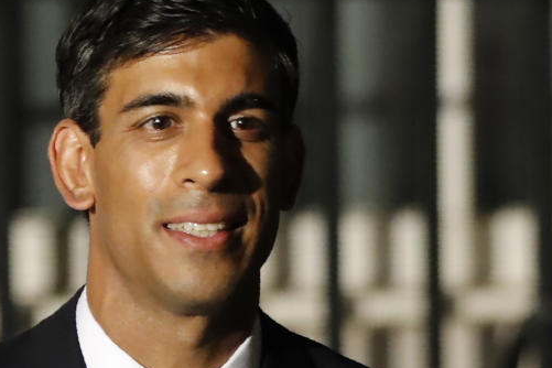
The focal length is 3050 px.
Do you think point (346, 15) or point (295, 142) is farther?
point (346, 15)

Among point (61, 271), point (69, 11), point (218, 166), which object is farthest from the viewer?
point (61, 271)

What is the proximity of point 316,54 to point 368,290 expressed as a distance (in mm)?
1087

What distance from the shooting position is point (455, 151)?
12.9 m

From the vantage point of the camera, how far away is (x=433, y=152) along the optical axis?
287 inches

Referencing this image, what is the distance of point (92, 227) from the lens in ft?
10.0

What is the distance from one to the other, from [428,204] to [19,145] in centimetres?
527

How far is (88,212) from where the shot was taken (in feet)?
10.3

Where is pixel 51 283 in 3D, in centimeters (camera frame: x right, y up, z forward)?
(-89, -39, 1201)

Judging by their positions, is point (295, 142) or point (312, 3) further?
point (312, 3)

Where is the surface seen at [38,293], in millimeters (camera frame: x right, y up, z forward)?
(-933, -430, 11942)

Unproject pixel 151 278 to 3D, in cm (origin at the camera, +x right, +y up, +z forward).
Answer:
(-12, -9, 288)

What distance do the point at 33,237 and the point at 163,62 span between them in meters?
9.17

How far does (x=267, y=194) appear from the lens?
113 inches

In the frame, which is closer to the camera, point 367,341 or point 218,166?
point 218,166

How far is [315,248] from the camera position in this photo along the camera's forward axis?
12521mm

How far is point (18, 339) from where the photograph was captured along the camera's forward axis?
10.7 ft

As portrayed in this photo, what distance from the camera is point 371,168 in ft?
43.5

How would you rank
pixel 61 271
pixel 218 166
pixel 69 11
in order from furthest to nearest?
pixel 61 271 → pixel 69 11 → pixel 218 166

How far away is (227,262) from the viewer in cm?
283

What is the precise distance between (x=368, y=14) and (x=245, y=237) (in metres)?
10.4

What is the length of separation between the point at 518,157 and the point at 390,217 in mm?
785

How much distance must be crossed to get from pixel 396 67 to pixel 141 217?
34.1 ft
